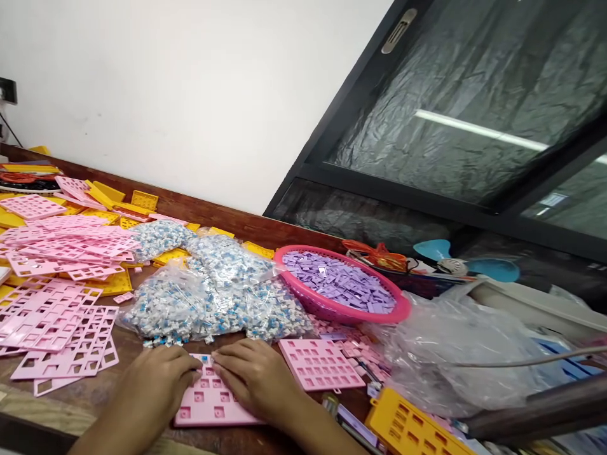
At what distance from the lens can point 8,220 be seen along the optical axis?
248 mm

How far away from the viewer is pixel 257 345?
330 mm

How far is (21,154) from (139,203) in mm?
518

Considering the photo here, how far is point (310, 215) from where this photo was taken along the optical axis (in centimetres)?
104.4

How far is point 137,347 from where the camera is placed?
25.8 centimetres

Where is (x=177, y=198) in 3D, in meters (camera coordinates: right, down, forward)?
(-0.465, -0.155, 0.682)

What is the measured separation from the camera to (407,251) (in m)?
1.162

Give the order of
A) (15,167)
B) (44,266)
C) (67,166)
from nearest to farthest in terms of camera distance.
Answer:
(44,266), (15,167), (67,166)

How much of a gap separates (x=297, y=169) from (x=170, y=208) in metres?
0.513

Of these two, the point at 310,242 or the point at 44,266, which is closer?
the point at 44,266

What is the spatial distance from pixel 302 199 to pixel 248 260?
0.618m

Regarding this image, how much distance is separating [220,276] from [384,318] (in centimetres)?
39.4

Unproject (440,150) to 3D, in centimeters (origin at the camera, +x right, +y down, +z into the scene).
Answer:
(42.8, -34.8, 94.7)

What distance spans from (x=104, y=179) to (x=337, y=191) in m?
0.969

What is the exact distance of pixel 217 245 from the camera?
1.729 ft

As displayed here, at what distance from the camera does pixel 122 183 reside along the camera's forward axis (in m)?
0.586

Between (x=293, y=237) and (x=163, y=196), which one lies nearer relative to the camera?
(x=163, y=196)

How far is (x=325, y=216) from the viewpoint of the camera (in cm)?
102.3

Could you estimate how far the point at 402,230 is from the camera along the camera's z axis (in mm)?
1141

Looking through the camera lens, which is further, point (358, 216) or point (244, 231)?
point (358, 216)

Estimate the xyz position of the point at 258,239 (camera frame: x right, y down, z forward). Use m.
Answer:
(-0.168, 0.063, 0.817)

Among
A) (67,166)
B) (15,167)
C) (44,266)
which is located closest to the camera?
(44,266)

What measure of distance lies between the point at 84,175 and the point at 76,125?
9.06 inches
